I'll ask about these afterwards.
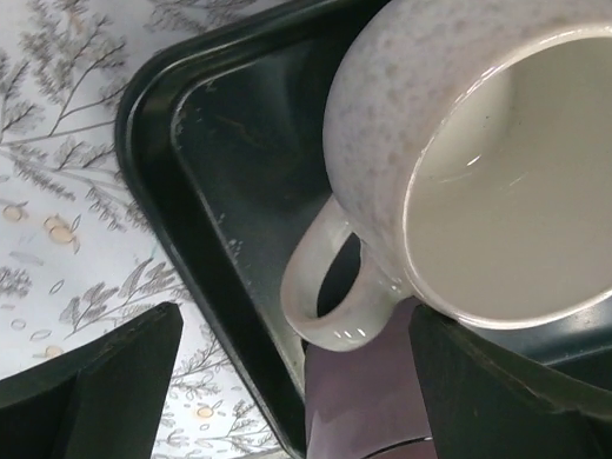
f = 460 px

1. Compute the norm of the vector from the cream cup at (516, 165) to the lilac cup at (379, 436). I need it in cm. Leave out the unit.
10.7
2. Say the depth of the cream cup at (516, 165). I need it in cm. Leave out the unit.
16.1
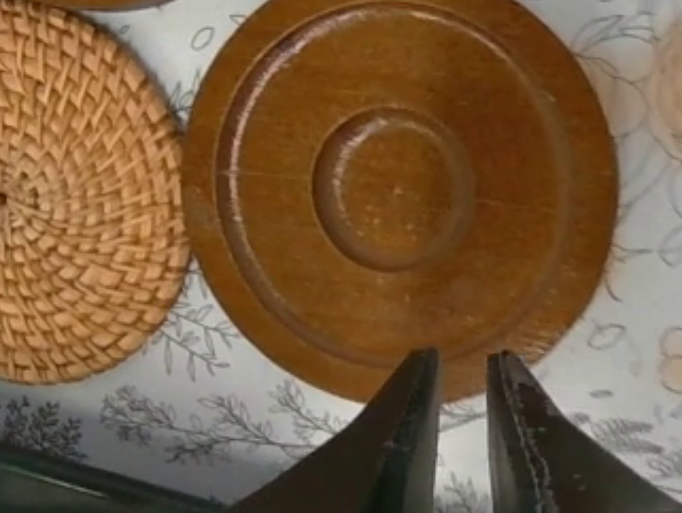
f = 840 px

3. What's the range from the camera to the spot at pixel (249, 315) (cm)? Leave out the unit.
22.3
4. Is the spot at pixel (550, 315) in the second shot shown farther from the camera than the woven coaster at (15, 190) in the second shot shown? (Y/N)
N
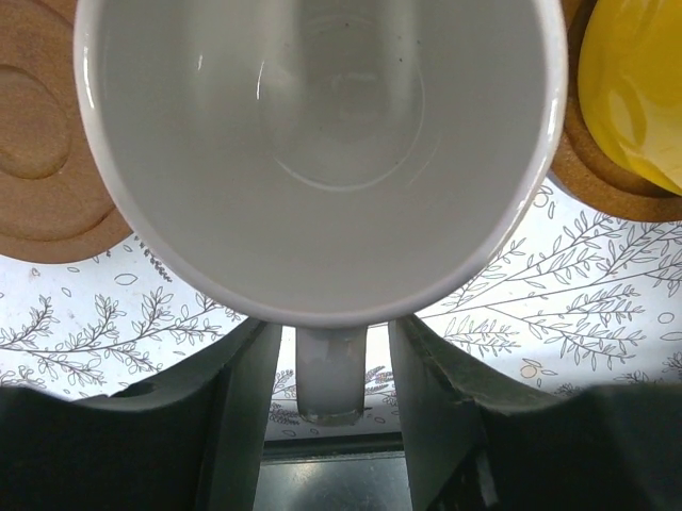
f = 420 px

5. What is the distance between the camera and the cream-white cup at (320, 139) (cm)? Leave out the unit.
13.0
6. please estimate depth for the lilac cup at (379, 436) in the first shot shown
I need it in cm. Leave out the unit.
15.8
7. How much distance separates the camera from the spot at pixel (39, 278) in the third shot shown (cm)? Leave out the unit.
18.5
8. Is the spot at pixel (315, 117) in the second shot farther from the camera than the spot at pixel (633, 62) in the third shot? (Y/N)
Y
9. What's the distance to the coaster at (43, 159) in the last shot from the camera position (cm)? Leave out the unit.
15.8
